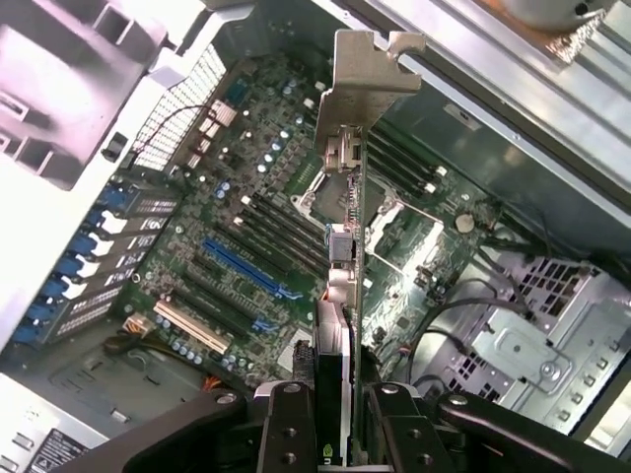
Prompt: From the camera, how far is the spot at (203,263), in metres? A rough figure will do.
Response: 0.40 m

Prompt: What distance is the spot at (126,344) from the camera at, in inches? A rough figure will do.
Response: 14 in

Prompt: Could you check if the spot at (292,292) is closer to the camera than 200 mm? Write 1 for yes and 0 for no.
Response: 0

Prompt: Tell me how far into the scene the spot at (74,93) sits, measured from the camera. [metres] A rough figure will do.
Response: 0.41 m

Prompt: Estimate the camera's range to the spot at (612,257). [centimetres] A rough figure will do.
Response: 34 cm

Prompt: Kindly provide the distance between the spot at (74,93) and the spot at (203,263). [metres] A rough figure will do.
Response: 0.23 m

